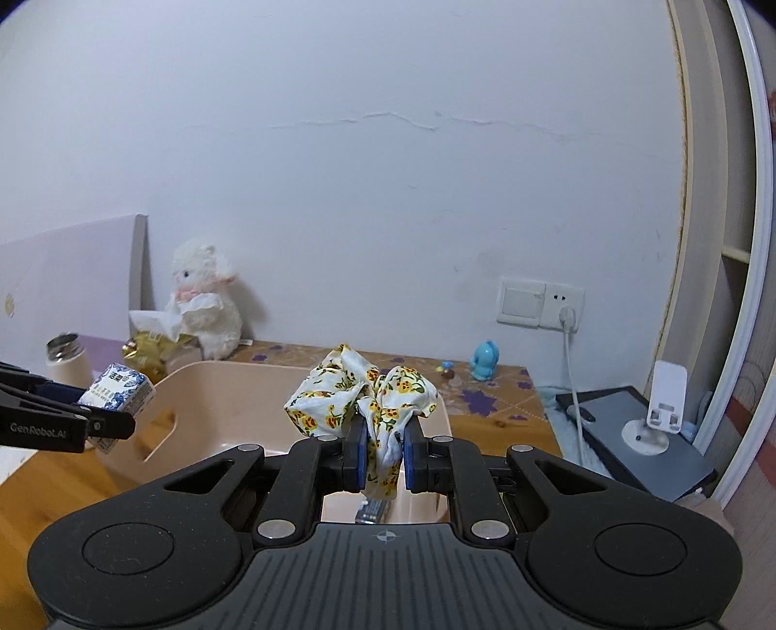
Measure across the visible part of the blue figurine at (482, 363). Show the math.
Physical size ≈ 7.5 cm
Edges: (478, 380), (489, 340)
Apparent size = sqrt((489 - 478)^2 + (380 - 340)^2) = 41 px
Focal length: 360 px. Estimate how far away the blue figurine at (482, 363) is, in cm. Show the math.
Distance = focal length * physical size / apparent size = 360 * 7.5 / 41 = 65.9 cm
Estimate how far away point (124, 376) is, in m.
0.208
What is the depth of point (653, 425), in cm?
43.9
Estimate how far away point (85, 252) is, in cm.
65.2
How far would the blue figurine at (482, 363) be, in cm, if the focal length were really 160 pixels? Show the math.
Distance = focal length * physical size / apparent size = 160 * 7.5 / 41 = 29.3 cm
